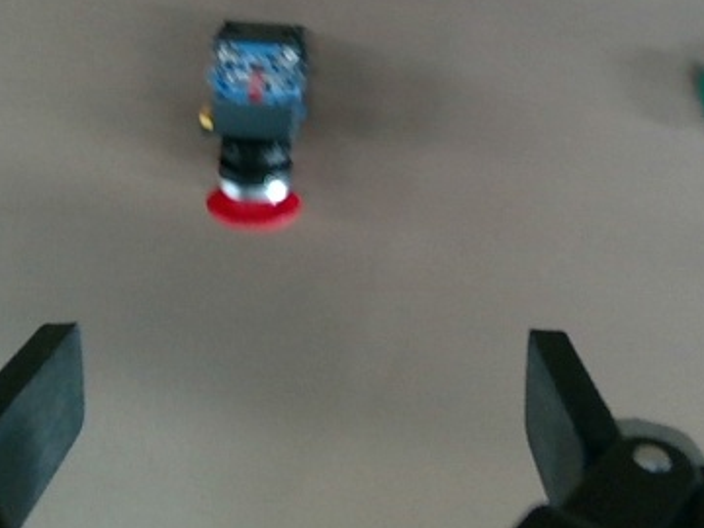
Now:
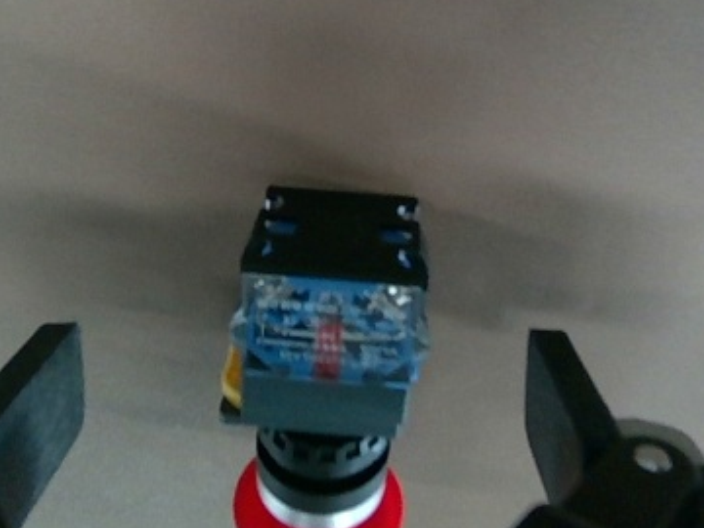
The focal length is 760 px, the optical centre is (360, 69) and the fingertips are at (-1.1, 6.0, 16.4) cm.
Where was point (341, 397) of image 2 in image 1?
[262, 115]
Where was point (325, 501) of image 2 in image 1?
[256, 180]
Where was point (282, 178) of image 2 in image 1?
[233, 16]
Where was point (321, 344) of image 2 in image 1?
[252, 83]
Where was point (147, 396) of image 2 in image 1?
[158, 157]
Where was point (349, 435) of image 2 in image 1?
[266, 139]
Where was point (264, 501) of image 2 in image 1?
[224, 189]
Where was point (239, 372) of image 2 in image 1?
[210, 108]
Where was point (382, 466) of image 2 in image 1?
[287, 168]
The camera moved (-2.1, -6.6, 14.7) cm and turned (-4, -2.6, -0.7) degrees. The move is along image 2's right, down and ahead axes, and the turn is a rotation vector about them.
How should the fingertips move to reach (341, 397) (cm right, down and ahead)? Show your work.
Match in image 1: (262, 115)
Lens distortion: small
Without the rotation = (262, 115) rotated by (4, 2.6, 0.7) degrees = (297, 61)
Shift in y = 61 − 397 = -336 px
Pixels from centre = 61 − 69 = -8 px
Depth = (focal length × move down − pixels from centre × move ahead) / shift = (760 × (-6.6) − (-8) × 14.7) / (-336) = (-5016 − (-117.6)) / (-336) = -4898.4 / (-336) = 14.6 cm
Right of the camera = (x − centre x) × depth / focal length = (341 − 360) × 14.6 / 760 = -0.4 cm
Down from the camera = (y − centre y) × depth / focal length = (397 − 69) × 14.6 / 760 = 6.3 cm
From the fingertips = (right, down, depth) − fingertips = (-0.4, 6.3, 14.6) − (-1.1, 6.0, 16.4) = (0.7, 0.3, -1.8) cm
Is that point where the fingertips would close? yes
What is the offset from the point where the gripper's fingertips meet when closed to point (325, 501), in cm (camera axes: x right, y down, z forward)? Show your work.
Match in image 1: (256, 180)
Lens distortion: small
Without the rotation = (256, 180) rotated by (4, 2.6, 0.7) degrees = (291, 125)
Shift in y = 125 − 501 = -376 px
Pixels from centre = 125 − 69 = 56 px
Depth = (focal length × move down − pixels from centre × move ahead) / shift = (760 × (-6.6) − 56 × 14.7) / (-376) = (-5016 − 823.2) / (-376) = -5839.2 / (-376) = 15.5 cm
Right of the camera = (x − centre x) × depth / focal length = (325 − 360) × 15.5 / 760 = -0.7 cm
Down from the camera = (y − centre y) × depth / focal length = (501 − 69) × 15.5 / 760 = 8.8 cm
From the fingertips = (right, down, depth) − fingertips = (-0.7, 8.8, 15.5) − (-1.1, 6.0, 16.4) = (0.4, 2.8, -0.9) cm
Is that point where the fingertips would close? no
